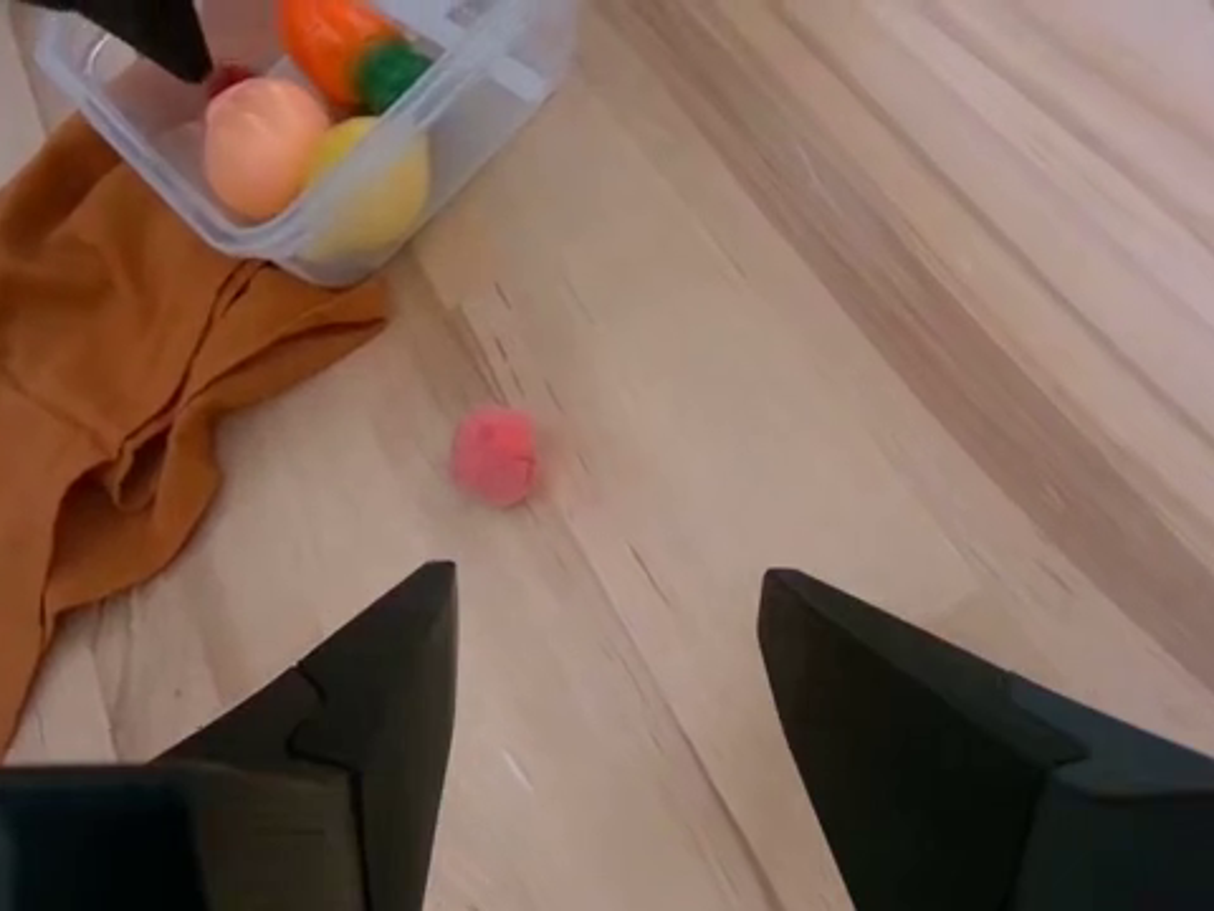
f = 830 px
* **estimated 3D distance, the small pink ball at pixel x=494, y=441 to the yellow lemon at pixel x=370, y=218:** 3.8 in
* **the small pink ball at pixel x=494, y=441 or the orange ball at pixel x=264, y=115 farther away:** The orange ball
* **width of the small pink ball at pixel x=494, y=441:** 1.1 in
